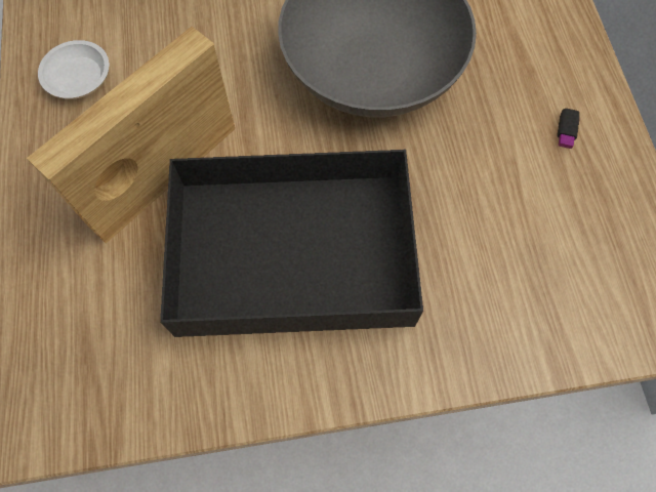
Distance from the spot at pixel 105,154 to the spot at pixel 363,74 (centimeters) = 28.0 cm
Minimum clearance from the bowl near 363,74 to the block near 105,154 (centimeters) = 6.4 cm
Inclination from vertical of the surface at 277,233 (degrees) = 90 degrees
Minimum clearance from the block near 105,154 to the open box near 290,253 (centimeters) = 0.7 cm
